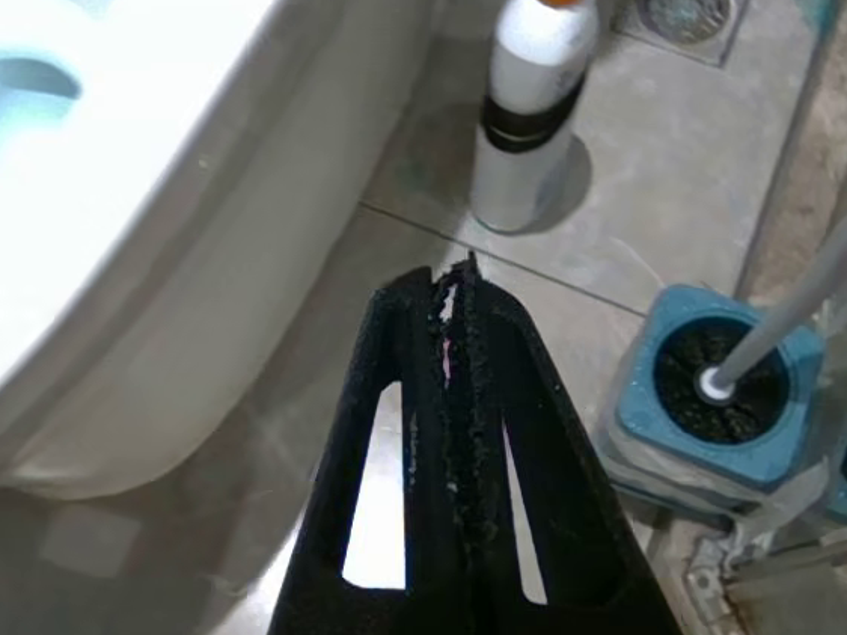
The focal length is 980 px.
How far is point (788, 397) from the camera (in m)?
0.558
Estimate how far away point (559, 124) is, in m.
0.652
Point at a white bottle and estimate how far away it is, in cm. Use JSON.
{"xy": [541, 44], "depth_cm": 57.8}
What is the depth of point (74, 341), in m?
0.364
